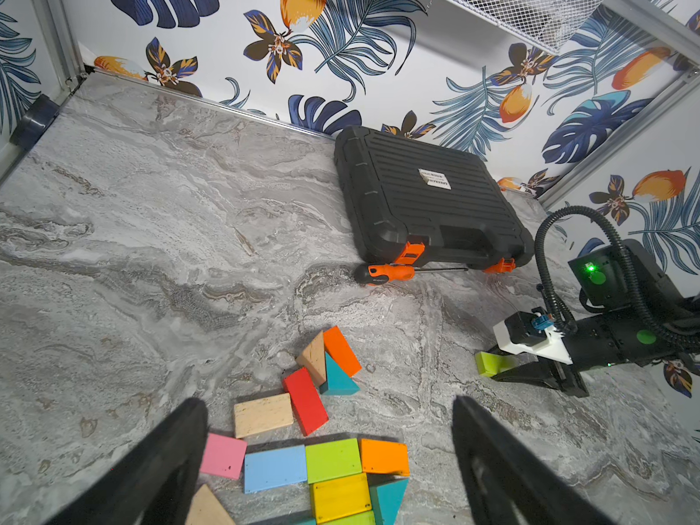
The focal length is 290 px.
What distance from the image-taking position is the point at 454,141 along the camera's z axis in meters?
0.768

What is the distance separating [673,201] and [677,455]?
490mm

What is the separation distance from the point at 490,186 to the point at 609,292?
35.9 cm

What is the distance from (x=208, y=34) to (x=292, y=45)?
0.504ft

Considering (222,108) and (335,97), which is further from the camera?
(335,97)

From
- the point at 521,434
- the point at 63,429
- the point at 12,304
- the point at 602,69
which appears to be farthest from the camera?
the point at 602,69

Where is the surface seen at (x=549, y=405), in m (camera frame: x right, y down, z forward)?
(0.310, 0.207, 0.490)

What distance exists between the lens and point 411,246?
46.5 centimetres

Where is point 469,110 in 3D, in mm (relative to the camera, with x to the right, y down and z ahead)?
(282, -340, 702)

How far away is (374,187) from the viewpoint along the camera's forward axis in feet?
1.629

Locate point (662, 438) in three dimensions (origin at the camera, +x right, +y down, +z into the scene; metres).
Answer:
(0.534, 0.282, 0.556)

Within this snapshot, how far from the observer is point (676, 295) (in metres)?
0.341

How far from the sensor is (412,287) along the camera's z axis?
0.506m

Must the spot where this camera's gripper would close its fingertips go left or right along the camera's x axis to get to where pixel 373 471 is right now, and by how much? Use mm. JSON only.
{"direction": "right", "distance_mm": 30}

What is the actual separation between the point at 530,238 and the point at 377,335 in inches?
15.03

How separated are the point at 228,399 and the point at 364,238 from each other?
0.920 feet

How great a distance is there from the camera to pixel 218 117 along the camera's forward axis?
1.781ft

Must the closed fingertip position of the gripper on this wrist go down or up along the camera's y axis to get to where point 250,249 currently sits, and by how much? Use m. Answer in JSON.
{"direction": "up", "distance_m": 0.065}

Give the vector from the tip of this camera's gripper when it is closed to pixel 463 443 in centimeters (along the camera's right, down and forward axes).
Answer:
(4.2, 0.8, 0.1)

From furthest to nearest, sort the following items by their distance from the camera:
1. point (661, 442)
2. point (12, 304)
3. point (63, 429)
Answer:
point (661, 442)
point (12, 304)
point (63, 429)

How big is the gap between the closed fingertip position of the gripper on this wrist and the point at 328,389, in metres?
0.260

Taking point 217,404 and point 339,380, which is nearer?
point 217,404

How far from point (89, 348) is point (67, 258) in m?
0.110

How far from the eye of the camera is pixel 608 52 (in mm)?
638

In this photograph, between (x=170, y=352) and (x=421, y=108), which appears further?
(x=421, y=108)

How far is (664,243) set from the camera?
0.712 meters

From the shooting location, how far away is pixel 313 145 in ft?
2.024
